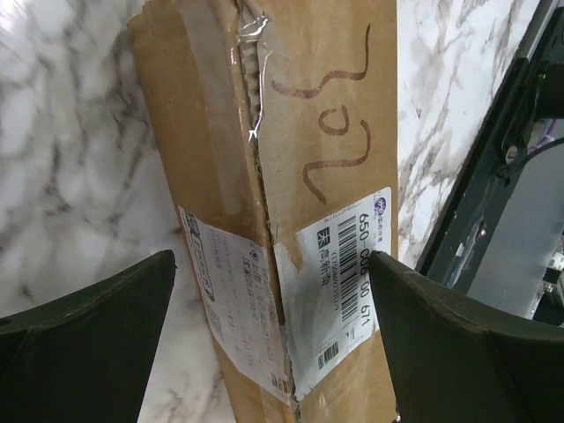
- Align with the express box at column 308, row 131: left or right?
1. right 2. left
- 1
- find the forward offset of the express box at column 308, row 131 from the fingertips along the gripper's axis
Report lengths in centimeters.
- 0.7 cm.
